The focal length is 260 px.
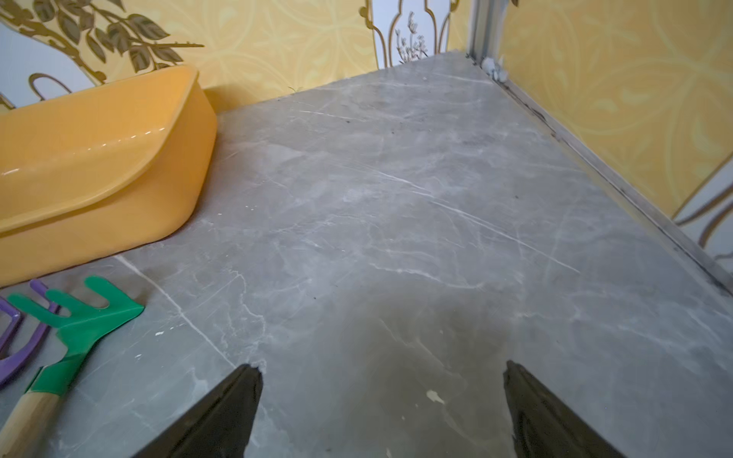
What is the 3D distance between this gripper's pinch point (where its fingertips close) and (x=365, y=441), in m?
0.079

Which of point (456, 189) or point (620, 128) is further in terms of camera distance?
point (620, 128)

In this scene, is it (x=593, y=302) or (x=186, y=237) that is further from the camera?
(x=186, y=237)

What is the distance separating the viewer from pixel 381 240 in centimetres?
22.7

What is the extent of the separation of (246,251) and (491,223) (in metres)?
0.223

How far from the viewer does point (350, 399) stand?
0.522 feet

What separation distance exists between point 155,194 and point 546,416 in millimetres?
285

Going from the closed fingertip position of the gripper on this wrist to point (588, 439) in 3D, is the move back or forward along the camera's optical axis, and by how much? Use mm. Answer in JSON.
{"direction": "back", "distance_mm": 35}

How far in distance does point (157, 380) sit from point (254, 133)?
0.964ft

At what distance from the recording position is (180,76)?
340 millimetres

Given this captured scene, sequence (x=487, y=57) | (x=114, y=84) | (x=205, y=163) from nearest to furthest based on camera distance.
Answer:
(x=205, y=163)
(x=114, y=84)
(x=487, y=57)

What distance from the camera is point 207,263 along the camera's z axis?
24.1 centimetres

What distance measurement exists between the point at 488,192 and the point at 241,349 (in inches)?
9.47

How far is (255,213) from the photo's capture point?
27.0cm

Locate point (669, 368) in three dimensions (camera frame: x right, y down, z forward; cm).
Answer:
(16.9, 7.3, 14.5)

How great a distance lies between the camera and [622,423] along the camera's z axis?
5.30 inches

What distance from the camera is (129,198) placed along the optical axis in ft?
0.679

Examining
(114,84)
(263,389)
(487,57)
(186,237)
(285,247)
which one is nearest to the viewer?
(263,389)

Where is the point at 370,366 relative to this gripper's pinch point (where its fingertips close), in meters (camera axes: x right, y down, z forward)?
(-0.001, 0.032, 0.073)

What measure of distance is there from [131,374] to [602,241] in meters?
0.365

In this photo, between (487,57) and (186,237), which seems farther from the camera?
(487,57)

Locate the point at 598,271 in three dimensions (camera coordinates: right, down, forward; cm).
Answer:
(16.2, 2.7, 18.3)

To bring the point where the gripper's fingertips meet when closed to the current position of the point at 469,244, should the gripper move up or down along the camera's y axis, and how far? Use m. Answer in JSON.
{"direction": "up", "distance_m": 0.040}

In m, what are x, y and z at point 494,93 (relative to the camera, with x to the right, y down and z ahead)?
(0.164, -0.170, 0.343)

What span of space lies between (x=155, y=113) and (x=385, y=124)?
1.067 feet

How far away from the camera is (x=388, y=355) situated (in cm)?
17.1

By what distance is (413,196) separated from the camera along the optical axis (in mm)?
251
